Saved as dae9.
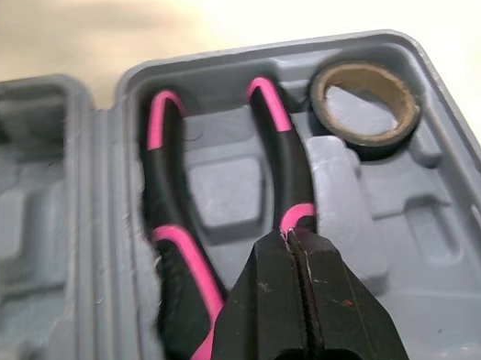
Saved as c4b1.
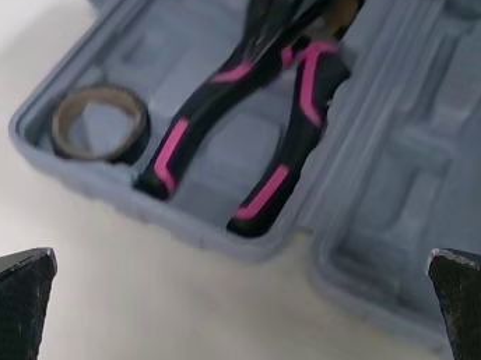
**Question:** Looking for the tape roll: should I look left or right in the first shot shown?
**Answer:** right

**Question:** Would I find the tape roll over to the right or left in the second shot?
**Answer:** left

